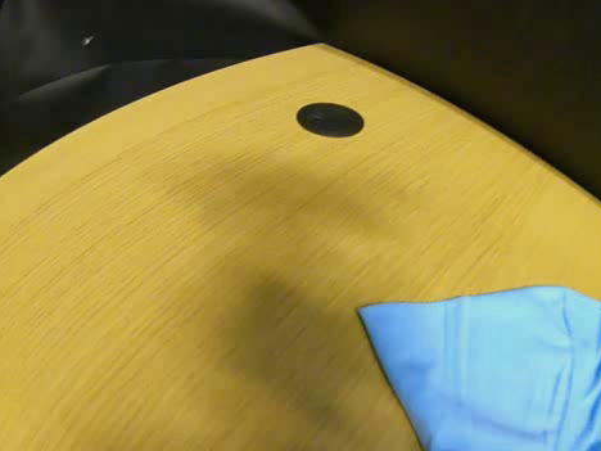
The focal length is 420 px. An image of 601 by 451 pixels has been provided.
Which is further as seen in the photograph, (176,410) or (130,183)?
(130,183)

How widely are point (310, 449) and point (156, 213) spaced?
0.525 feet

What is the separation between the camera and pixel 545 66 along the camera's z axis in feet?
0.85

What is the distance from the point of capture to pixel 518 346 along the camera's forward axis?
194mm

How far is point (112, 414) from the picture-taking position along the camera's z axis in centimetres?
14.4

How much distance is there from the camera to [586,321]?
213 millimetres

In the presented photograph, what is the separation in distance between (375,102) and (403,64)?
0.08m

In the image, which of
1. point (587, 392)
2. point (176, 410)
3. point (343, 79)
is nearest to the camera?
point (176, 410)

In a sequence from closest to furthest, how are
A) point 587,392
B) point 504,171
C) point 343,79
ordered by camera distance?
1. point 587,392
2. point 504,171
3. point 343,79

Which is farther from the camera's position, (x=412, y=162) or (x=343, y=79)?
(x=343, y=79)

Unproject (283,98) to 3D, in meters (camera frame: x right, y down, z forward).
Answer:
(-0.022, -0.122, 0.338)

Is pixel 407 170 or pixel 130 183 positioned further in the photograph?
pixel 407 170

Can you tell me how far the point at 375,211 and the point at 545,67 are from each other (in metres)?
0.19

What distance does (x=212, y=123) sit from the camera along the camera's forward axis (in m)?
0.30

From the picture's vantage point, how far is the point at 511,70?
28.9 cm

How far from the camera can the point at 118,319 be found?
17.6 cm

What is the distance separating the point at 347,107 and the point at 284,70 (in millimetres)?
92

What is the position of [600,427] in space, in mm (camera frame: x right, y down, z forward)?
(166, 127, 159)

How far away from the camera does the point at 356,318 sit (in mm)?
194

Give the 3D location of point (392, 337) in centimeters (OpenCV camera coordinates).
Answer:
(4.3, 6.1, 18.7)

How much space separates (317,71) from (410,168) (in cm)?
17.5

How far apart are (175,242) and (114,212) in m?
0.05

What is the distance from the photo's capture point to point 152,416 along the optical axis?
5.73 inches
